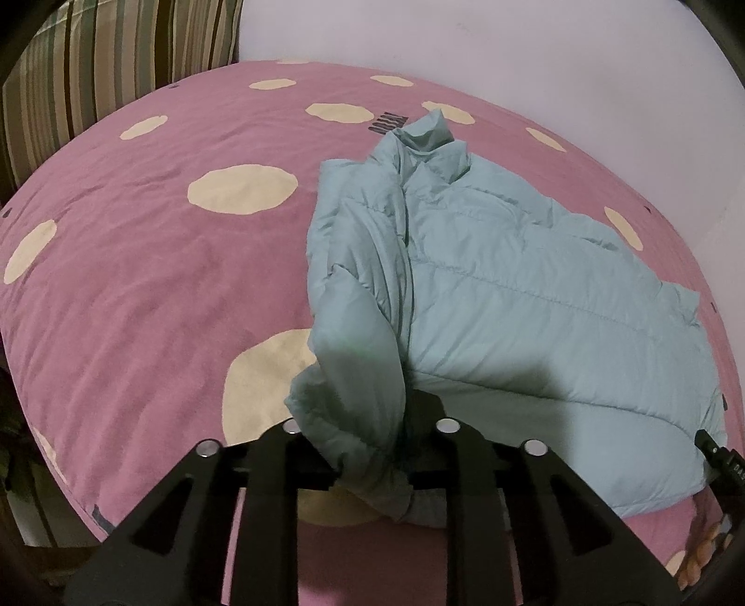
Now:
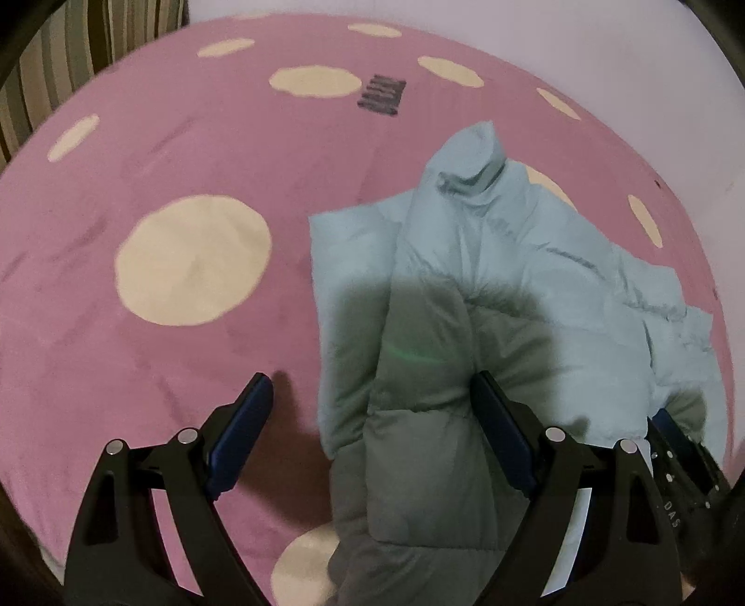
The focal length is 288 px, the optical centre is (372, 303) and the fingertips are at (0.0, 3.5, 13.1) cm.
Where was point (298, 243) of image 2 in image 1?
[315, 187]
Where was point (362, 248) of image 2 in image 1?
[346, 170]
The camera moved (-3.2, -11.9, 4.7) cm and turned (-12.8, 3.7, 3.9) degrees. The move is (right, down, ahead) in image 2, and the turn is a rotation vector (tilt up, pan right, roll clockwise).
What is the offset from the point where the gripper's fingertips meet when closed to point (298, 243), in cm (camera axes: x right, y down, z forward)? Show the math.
Match in image 1: (315, 187)
Lens distortion: too large to triangulate
Depth ≈ 16.5 cm
Right of the camera ≈ -4.4 cm
Down from the camera ≈ -3.6 cm
From the fingertips = (right, down, depth) − fingertips = (-4.4, -3.6, 16.5) − (0.0, 3.5, 13.1) = (-4.4, -7.1, 3.4) cm
If I closed now, would that point be between the fingertips? no
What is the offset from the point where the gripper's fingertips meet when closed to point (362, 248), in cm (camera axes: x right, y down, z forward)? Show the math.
Match in image 1: (346, 170)
Lens distortion: too large to triangulate
Depth ≈ 14.1 cm
Right of the camera = (x − centre x) × depth ÷ focal length = (362 − 372) × 14.1 ÷ 288 = -0.5 cm
Down from the camera = (y − centre y) × depth ÷ focal length = (248 − 303) × 14.1 ÷ 288 = -2.7 cm
From the fingertips = (right, down, depth) − fingertips = (-0.5, -2.7, 14.1) − (0.0, 3.5, 13.1) = (-0.5, -6.2, 1.0) cm
If I closed now, would that point be between the fingertips? no
